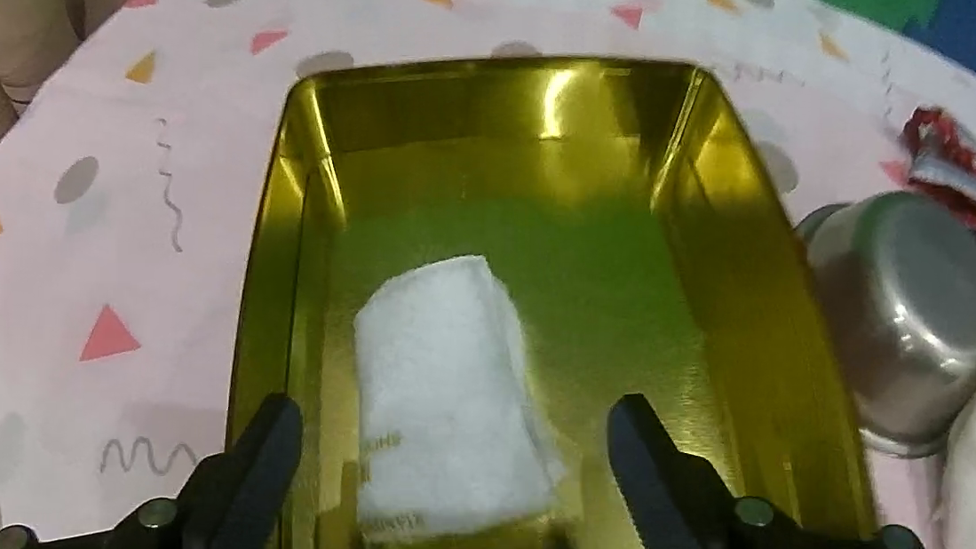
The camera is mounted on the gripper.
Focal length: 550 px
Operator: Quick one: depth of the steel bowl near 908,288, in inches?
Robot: about 5.9 inches
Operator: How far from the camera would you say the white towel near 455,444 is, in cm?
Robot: about 14.4 centimeters
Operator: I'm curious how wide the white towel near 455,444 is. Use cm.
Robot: about 5.0 centimeters
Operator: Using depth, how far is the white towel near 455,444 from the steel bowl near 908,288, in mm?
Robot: about 174 millimeters
